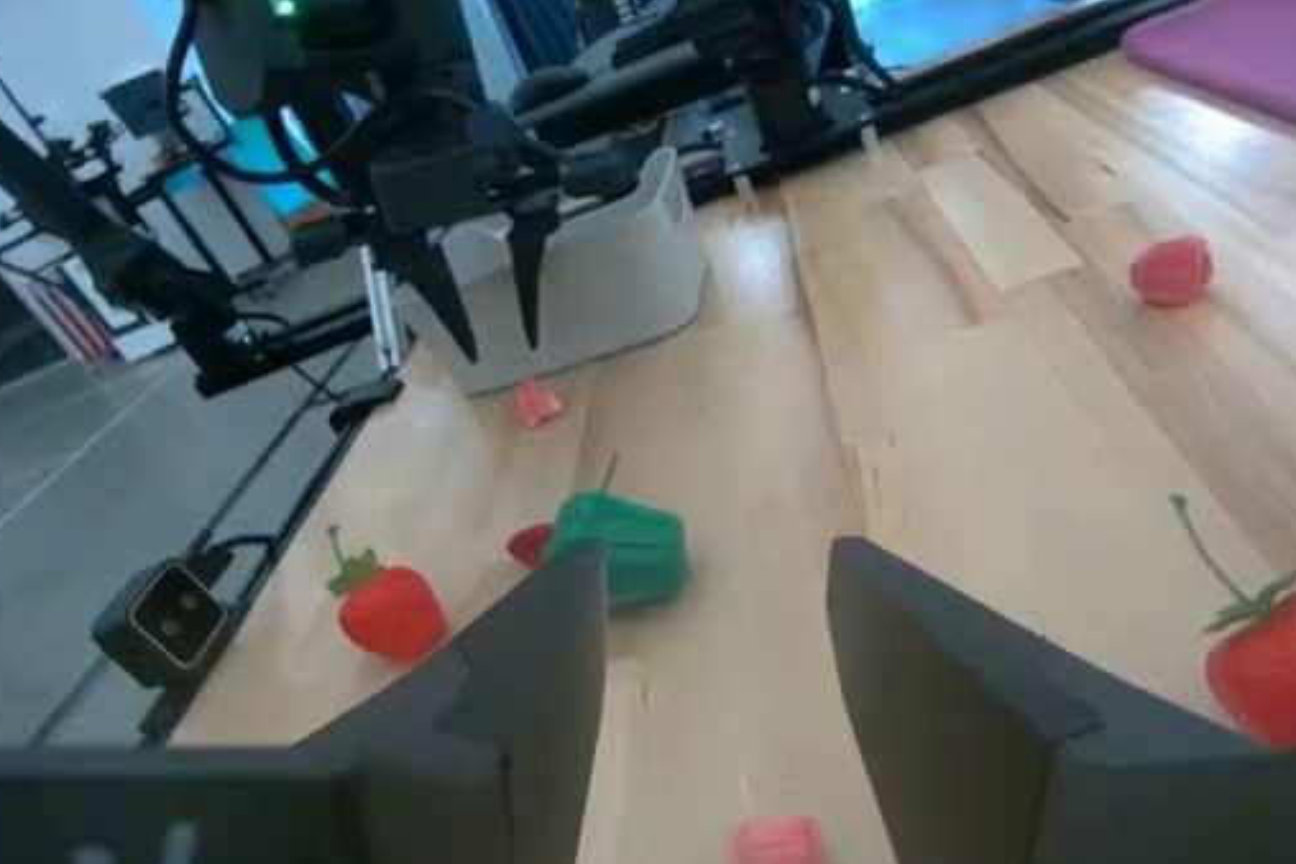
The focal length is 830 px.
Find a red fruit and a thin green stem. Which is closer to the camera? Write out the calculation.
Red fruit: at (392, 622), depth ≈ 35.3 cm
Thin green stem: at (1182, 507), depth ≈ 26.8 cm
Depths: 26.8 < 35.3
Closer to the camera: thin green stem
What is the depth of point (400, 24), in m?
0.384
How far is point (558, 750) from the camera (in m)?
0.073
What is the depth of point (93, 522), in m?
3.244
